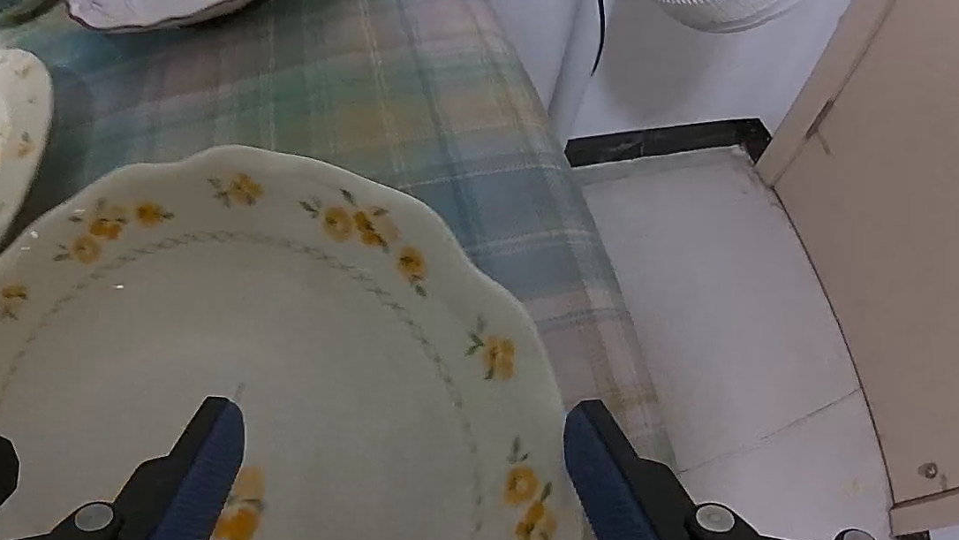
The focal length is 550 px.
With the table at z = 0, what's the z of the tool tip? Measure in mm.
36
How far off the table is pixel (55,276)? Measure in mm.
25
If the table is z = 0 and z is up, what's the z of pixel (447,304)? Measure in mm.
28
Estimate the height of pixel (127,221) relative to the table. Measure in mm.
27
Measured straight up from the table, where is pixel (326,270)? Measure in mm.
17
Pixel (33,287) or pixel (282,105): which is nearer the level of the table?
pixel (282,105)
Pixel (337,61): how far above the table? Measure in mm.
0
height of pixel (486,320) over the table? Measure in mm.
33
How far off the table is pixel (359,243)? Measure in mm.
26
